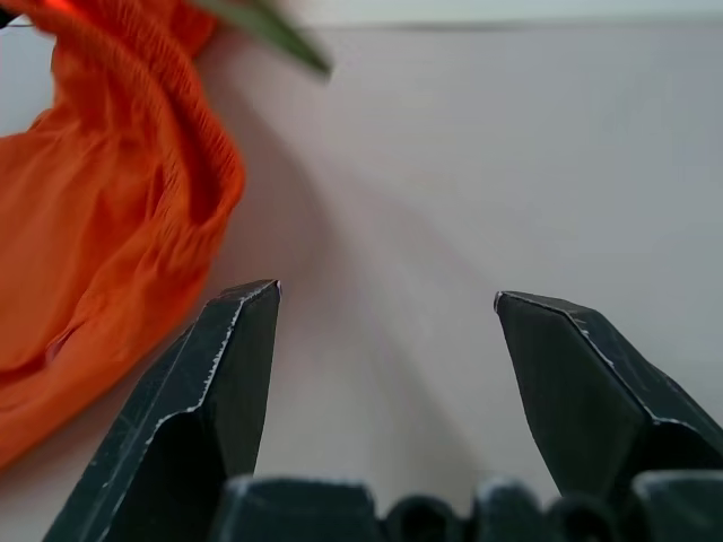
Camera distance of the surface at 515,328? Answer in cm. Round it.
about 9 cm
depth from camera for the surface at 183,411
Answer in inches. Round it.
about 2 in
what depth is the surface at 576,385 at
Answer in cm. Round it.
about 7 cm
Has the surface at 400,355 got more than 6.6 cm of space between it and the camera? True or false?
true
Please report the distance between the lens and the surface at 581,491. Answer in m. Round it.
about 0.07 m
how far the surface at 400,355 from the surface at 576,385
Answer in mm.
about 85 mm
